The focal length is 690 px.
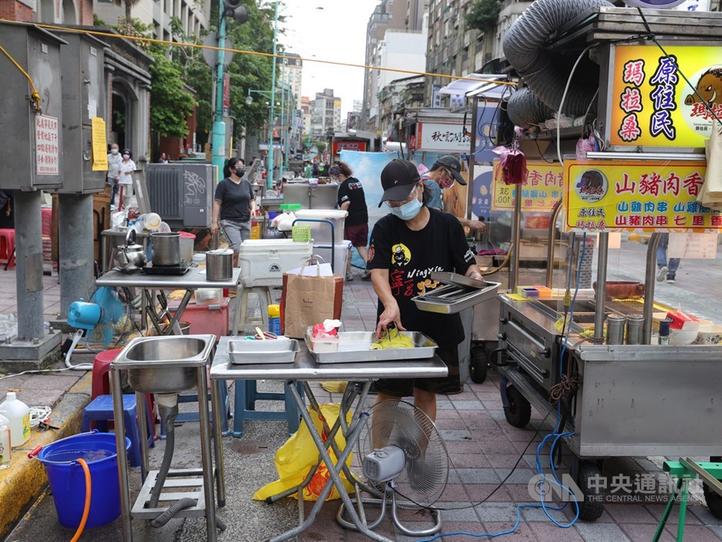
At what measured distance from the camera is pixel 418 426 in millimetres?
3615

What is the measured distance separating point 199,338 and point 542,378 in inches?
87.5

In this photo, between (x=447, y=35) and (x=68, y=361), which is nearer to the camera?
(x=68, y=361)

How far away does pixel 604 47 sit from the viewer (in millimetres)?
3708

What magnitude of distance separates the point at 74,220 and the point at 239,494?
151 inches

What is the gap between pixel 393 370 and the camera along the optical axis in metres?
3.34

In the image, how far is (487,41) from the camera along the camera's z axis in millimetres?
41539

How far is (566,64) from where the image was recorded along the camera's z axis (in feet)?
14.3

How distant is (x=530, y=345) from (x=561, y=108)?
165cm

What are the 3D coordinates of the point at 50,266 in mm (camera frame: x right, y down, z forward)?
(-4673, -75, 10313)

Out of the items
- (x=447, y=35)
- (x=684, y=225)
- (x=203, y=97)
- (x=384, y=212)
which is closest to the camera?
(x=684, y=225)

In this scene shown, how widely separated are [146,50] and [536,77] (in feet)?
77.5

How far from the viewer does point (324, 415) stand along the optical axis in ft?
12.9

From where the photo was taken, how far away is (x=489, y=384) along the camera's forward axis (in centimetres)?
659

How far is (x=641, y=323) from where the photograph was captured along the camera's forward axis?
12.9ft

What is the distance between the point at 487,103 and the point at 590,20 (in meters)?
4.47

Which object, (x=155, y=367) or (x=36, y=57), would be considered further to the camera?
(x=36, y=57)

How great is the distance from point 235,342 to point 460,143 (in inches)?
423

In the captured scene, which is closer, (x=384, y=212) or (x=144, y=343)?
(x=144, y=343)

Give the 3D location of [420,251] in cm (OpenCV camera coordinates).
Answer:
(37, -12, 420)

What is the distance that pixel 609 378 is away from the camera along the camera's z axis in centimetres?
381

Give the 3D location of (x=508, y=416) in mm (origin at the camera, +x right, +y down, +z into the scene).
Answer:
(1167, 1152, 5451)

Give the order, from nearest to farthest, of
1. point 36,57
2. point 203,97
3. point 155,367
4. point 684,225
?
point 155,367 → point 684,225 → point 36,57 → point 203,97
